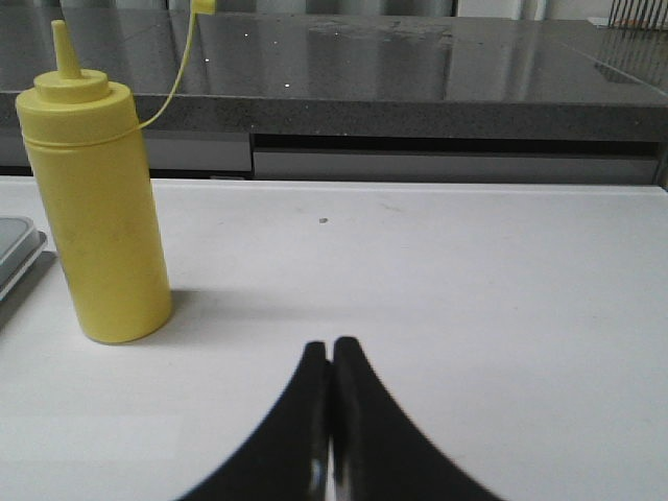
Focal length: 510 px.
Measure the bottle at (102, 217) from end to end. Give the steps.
Physical size ≈ 19.6 cm
Edges: (54, 21), (132, 339)
Size in pixels = √((132 − 54)² + (339 − 21)²) = 327 px
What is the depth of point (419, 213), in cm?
52.0
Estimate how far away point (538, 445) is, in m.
0.29
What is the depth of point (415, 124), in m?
0.54
